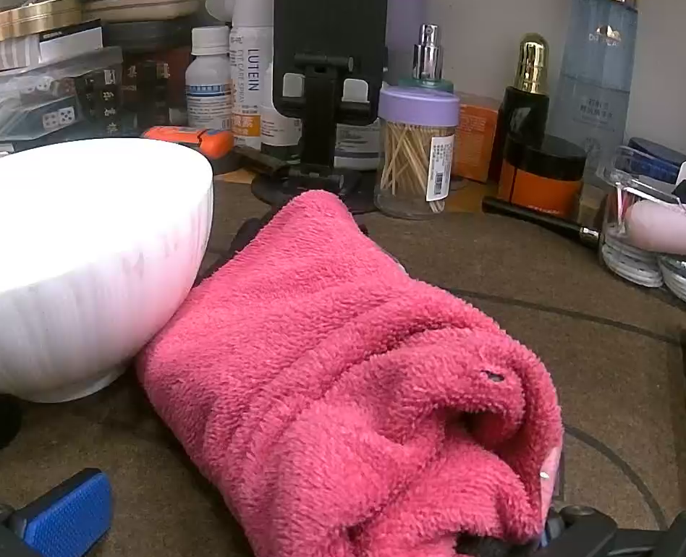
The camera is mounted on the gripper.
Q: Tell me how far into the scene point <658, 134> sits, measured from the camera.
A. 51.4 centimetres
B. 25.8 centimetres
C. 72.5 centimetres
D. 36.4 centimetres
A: D
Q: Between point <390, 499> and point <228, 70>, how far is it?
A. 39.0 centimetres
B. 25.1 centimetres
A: A
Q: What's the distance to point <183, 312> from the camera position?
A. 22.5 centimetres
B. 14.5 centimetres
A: B
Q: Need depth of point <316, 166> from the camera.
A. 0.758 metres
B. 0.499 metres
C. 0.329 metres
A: C
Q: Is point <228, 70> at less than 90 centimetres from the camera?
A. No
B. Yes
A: B
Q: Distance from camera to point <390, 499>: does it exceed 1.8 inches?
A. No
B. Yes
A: B
